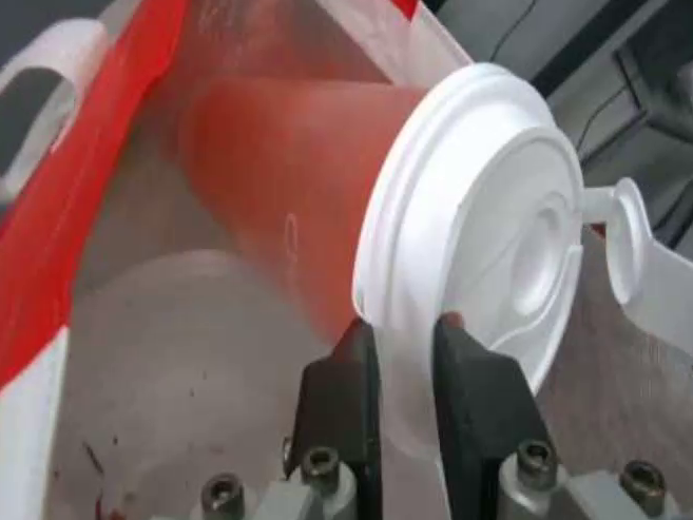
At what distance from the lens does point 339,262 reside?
6.02 inches

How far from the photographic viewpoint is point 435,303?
12.9cm

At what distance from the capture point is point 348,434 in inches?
3.73

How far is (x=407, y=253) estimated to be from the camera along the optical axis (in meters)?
0.13

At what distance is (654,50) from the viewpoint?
1454mm

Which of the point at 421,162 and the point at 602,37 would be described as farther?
the point at 602,37

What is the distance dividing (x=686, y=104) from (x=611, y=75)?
1.790ft

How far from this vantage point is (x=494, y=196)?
138 millimetres

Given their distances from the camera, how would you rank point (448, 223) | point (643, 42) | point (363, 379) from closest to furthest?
point (363, 379) → point (448, 223) → point (643, 42)

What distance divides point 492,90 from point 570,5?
1115mm

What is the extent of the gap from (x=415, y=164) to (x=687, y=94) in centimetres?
211.1

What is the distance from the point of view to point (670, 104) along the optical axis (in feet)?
5.47

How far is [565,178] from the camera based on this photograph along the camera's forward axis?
0.506 ft

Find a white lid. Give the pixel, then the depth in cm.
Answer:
(477,229), 13.9 cm

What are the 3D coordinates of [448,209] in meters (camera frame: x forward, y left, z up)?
(0.128, -0.025, 0.009)

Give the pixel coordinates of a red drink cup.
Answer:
[296, 178]

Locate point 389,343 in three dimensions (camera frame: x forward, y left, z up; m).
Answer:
(0.136, -0.012, -0.017)

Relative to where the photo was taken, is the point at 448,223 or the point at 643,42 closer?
the point at 448,223

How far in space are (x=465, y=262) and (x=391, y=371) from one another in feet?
0.10
